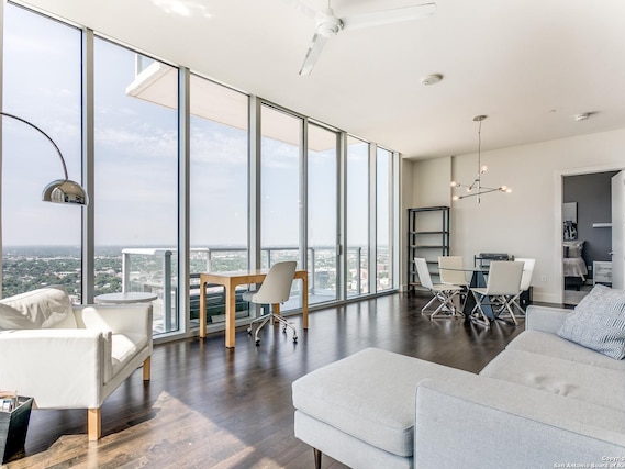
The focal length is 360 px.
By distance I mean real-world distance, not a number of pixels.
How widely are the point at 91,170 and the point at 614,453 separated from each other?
3.81 metres

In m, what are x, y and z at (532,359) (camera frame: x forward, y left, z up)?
(2.10, -1.25, -0.71)

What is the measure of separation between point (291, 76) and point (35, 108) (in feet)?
8.17

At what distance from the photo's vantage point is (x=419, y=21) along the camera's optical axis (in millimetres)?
3012

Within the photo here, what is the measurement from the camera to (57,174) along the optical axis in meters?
3.08

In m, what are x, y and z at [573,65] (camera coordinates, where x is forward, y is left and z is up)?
(3.82, -2.69, 1.75)

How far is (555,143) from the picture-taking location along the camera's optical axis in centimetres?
671

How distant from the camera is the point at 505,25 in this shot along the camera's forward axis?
10.1 ft

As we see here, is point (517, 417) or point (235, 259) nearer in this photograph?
point (517, 417)

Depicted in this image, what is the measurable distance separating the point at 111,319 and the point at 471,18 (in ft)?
12.1

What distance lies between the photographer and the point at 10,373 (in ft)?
6.07

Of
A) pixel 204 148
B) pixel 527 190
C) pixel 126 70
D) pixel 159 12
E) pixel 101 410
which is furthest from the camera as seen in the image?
pixel 527 190

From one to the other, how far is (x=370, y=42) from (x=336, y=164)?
289 cm

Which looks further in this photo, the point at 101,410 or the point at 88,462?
the point at 101,410

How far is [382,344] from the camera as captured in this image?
12.7 feet

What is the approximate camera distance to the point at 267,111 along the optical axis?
496cm

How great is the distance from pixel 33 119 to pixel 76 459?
272cm

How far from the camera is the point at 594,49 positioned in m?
3.50

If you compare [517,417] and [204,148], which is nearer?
[517,417]

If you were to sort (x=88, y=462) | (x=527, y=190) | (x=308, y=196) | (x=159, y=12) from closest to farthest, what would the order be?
(x=88, y=462) → (x=159, y=12) → (x=308, y=196) → (x=527, y=190)

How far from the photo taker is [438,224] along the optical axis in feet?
26.1

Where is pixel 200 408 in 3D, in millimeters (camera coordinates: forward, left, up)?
(2332, 743, -1147)

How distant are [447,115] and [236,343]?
4.31 m
